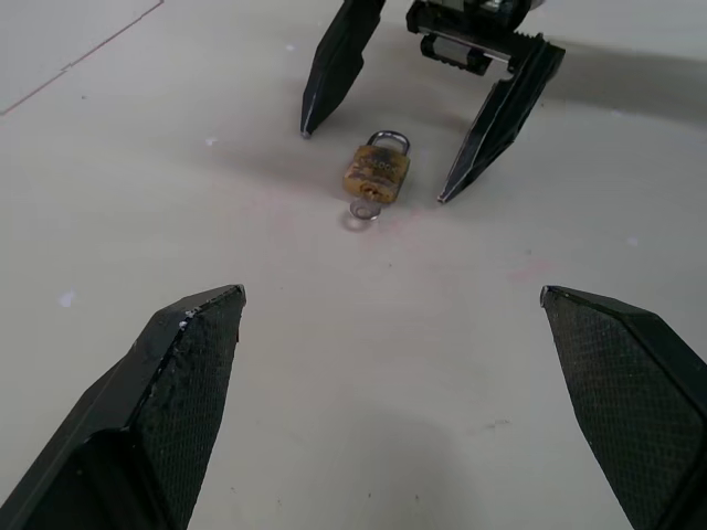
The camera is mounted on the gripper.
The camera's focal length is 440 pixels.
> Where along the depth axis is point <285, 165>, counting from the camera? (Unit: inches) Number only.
7.7
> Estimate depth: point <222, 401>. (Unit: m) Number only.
0.086
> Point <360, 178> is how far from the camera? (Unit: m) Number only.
0.184
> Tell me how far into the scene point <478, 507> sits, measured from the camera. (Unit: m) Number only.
0.113
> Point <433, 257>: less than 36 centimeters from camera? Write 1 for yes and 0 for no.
1
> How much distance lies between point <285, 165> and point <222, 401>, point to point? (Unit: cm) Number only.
13.1
